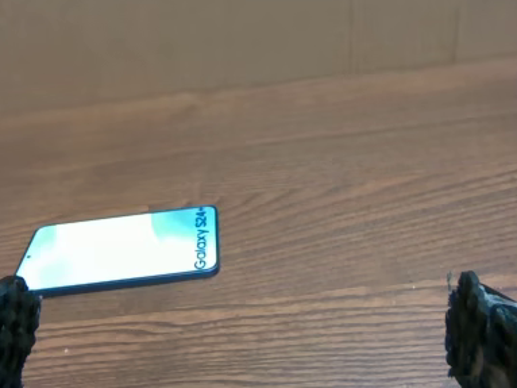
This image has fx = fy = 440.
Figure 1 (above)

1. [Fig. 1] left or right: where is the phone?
Left
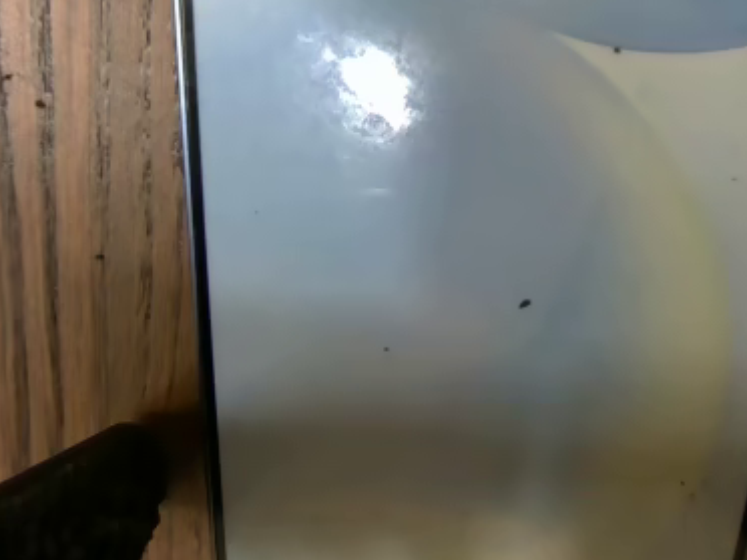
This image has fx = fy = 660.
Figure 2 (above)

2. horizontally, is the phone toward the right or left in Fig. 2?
Right
